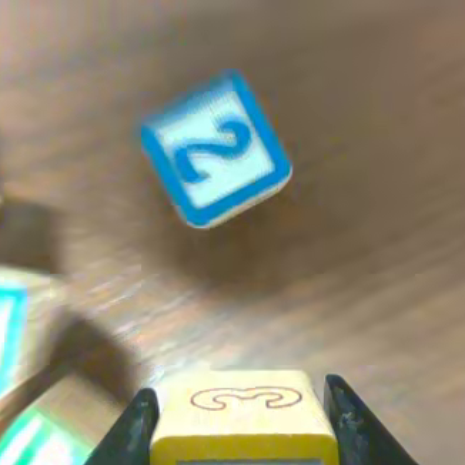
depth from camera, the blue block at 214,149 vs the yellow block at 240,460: farther
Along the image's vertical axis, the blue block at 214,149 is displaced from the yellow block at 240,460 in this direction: up.
